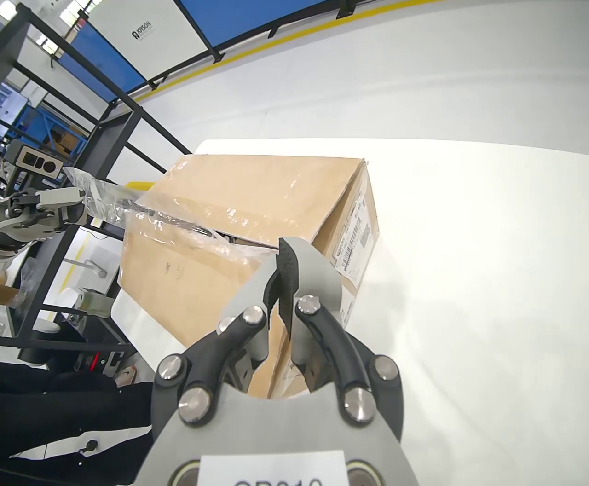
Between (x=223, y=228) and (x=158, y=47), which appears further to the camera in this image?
(x=158, y=47)

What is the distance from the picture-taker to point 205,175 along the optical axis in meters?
0.31

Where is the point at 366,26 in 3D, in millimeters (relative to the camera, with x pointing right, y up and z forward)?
(619, 1651, 1505)

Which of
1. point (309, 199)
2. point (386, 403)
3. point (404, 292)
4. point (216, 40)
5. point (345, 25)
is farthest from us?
point (216, 40)

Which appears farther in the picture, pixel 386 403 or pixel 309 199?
pixel 309 199

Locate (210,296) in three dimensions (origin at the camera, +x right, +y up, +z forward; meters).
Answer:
(-0.075, -0.051, 0.228)

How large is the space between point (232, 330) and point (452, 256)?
0.32 metres

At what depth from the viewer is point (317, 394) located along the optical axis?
62mm

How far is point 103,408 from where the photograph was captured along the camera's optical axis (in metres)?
0.72

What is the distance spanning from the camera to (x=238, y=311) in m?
0.09

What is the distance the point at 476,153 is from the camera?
1.029 ft

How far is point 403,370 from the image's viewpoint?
27.3 centimetres

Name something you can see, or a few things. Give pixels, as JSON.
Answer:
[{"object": "twisted tape strand", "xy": [215, 235]}]

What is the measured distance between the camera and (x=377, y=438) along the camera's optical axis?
5.5cm

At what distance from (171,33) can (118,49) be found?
0.92 metres

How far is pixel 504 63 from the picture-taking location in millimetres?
927

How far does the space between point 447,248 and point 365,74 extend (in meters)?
1.54

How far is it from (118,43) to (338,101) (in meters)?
3.09
